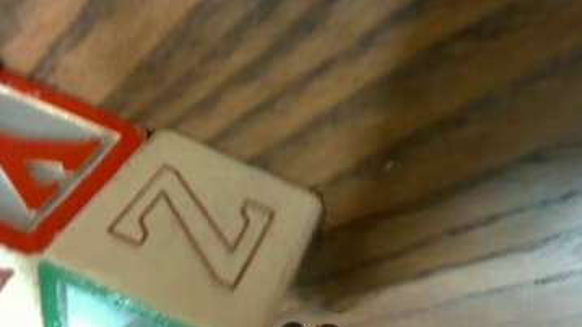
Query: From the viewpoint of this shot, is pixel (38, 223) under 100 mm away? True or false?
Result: true
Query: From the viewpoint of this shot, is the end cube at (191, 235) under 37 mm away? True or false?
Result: false
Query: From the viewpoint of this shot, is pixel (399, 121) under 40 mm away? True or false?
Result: false
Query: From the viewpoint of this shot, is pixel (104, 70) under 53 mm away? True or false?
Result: false
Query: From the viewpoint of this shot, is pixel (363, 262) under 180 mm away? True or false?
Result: true
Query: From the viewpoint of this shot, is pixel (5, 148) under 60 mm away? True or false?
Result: false
